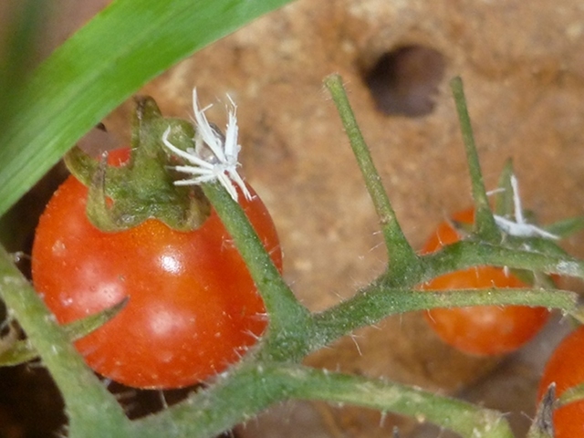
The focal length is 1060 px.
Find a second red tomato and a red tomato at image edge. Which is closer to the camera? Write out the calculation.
Second red tomato: pixel (480, 318), depth ~ 8.6 cm
Red tomato at image edge: pixel (158, 285), depth ~ 6.5 cm
Depths: 6.5 < 8.6
Closer to the camera: red tomato at image edge
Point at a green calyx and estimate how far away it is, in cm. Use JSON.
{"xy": [141, 177], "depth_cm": 6.3}
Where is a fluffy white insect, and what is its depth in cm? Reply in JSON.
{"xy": [211, 152], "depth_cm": 6.1}
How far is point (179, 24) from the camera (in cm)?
6.5
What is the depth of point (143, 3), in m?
0.065
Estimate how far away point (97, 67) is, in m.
0.066
